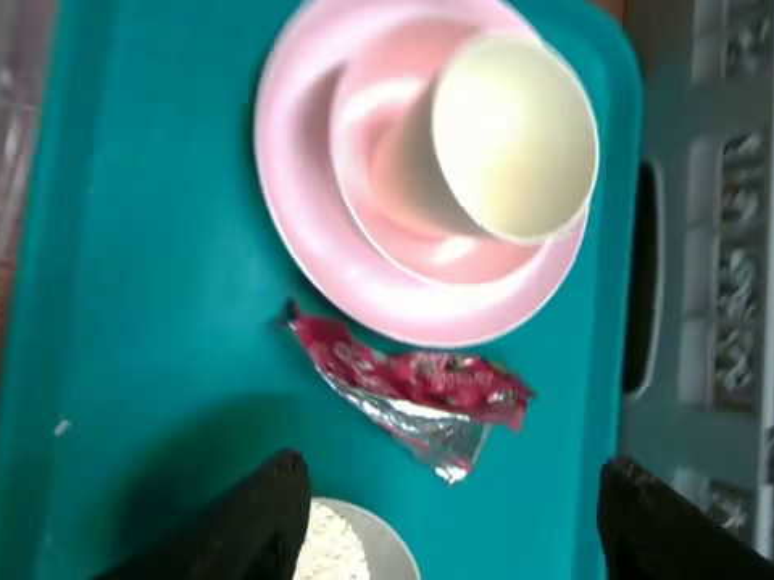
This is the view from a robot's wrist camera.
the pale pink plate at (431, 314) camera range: 26.0 cm
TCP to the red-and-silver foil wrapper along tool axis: 13.8 cm
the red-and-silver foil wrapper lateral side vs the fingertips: left
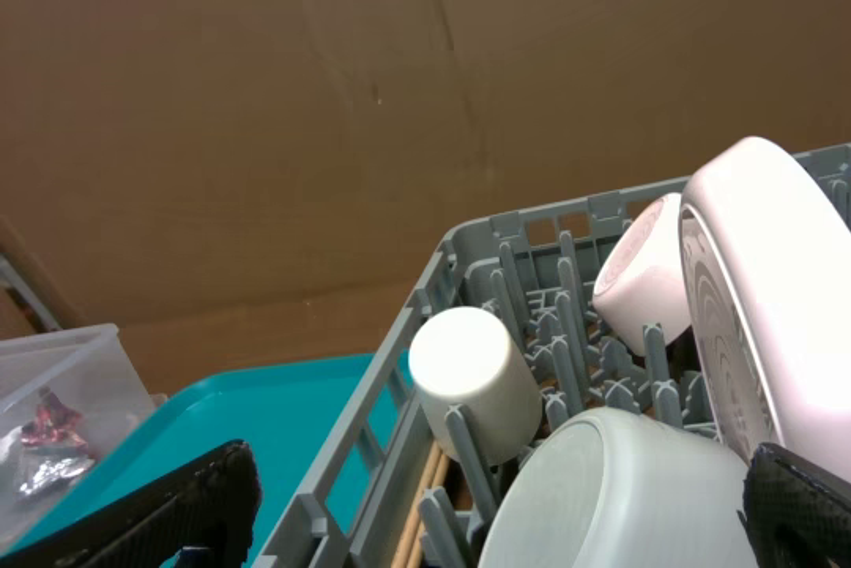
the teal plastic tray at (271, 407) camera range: 47.8 cm
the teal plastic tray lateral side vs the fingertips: left
